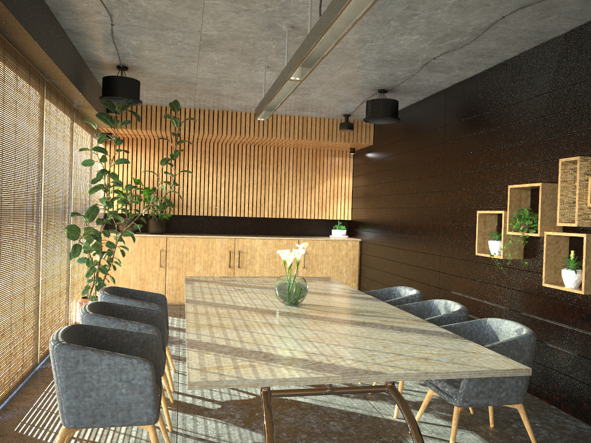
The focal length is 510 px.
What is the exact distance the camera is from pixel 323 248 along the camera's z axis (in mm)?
9917

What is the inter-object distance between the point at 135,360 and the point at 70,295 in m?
4.45

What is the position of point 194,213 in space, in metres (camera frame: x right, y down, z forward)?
(-2.00, -0.15, 10.17)

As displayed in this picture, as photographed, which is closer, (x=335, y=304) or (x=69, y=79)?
(x=335, y=304)

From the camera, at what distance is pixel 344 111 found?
8.71 meters

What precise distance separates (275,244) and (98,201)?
325cm

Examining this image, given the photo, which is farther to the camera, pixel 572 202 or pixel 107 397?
pixel 572 202

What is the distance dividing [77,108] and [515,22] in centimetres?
546

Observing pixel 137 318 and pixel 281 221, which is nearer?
pixel 137 318

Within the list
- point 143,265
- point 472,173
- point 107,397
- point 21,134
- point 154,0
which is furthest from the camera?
point 143,265

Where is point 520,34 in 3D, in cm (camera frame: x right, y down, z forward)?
(215, -178, 487)

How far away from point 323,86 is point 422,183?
79.7 inches

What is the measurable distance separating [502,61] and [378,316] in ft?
11.3

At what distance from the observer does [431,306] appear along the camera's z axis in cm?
503

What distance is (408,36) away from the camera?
5.00 m

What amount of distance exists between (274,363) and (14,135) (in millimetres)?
3292

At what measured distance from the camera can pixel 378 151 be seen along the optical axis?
927 cm

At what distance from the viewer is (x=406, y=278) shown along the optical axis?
8.00 meters

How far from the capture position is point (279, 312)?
411cm

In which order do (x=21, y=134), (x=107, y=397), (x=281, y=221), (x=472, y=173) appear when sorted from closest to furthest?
(x=107, y=397)
(x=21, y=134)
(x=472, y=173)
(x=281, y=221)

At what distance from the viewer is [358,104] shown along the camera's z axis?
809 centimetres

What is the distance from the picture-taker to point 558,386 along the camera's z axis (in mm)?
4721

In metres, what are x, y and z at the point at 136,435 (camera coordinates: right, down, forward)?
(-1.21, 1.63, 3.89)
